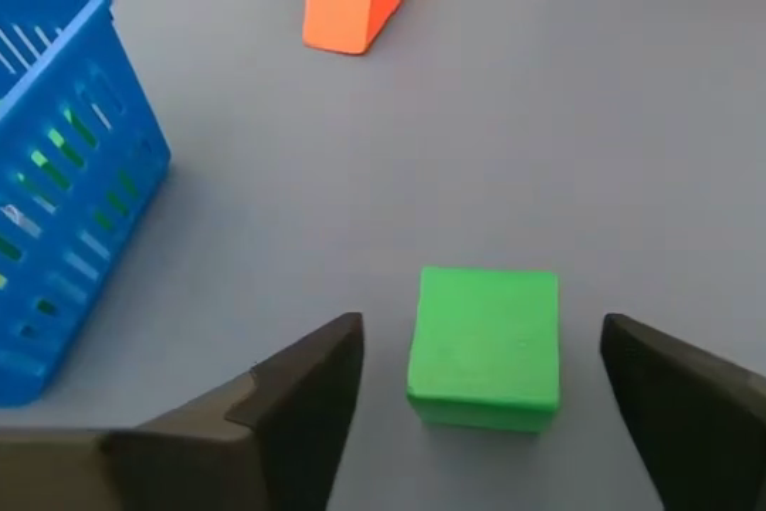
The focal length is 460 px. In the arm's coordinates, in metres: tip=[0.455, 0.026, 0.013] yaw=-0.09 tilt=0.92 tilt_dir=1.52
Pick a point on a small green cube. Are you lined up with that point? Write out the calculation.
Small green cube: pixel (484, 345)
Where the gripper would land, going straight down: (484, 340)
Error right in the image ≈ 0.000 m
Error up in the image ≈ -0.006 m
Image right, in the arm's axes = (cos(yaw), sin(yaw)) = (cos(-0.09), sin(-0.09)) = (0.996, -0.090)
Image up, in the arm's axes = (-sin(yaw), cos(yaw)) = (0.090, 0.996)
Move = error right × image right + error up × image up = 0.000 × (0.996, -0.090) + (-0.006) × (0.090, 0.996) = (-0.001, -0.006) m
Goal = tip + move = (0.455, 0.026) + (-0.001, -0.006) = (0.454, 0.020) m
Length of the move = √((-0.001)² + (-0.006)²) = 0.006 m
Lined up (within 0.02 m)? 0.006 < 0.02, so yes
